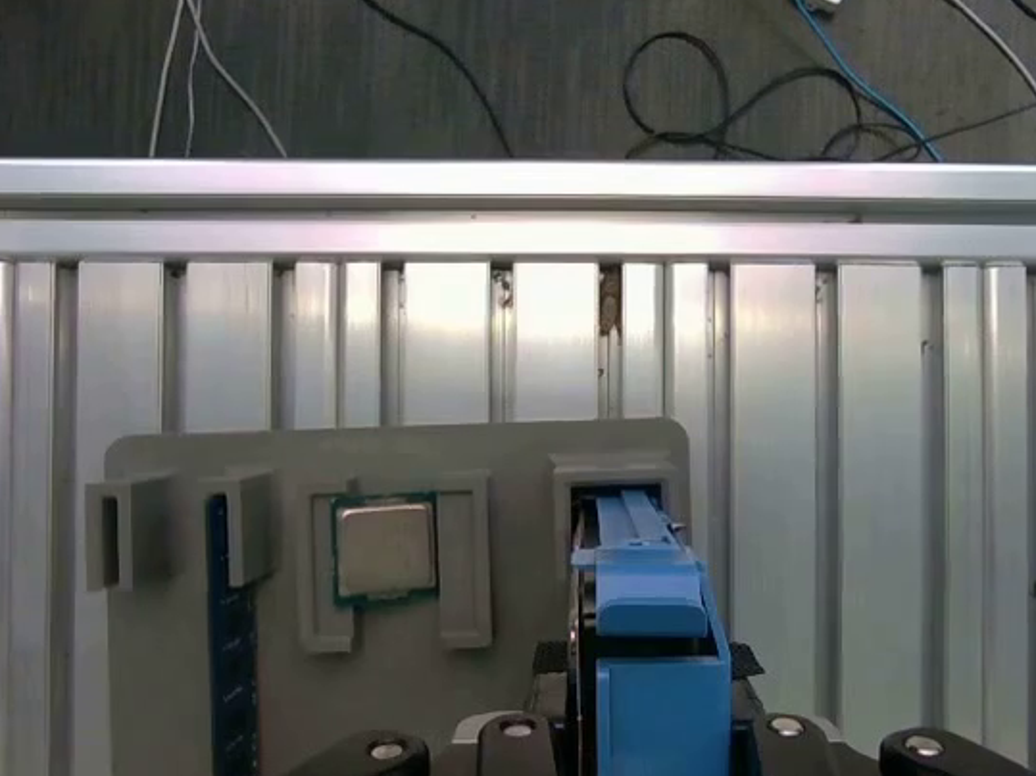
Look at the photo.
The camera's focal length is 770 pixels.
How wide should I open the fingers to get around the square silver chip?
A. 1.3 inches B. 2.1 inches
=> A
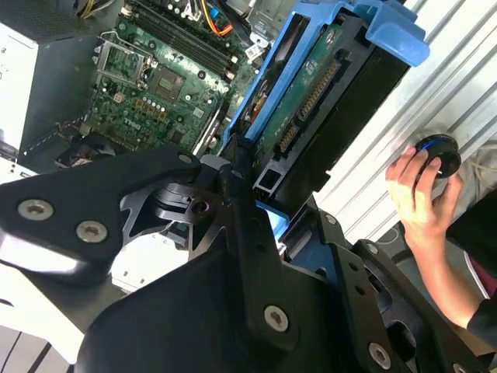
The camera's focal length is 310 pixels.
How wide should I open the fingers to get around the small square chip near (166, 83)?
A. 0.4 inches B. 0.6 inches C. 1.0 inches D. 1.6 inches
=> D
